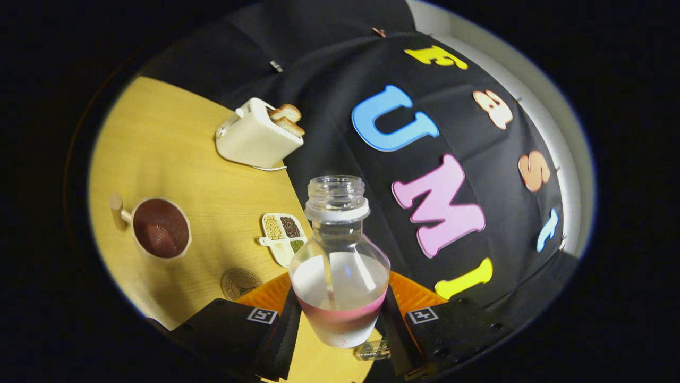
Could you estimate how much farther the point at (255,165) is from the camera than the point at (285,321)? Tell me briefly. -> Relative to the point at (285,321), the point at (255,165) is further back by 395 mm.
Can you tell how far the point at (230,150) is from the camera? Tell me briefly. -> The point at (230,150) is at a depth of 346 mm.
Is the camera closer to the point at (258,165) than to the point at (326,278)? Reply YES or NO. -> NO
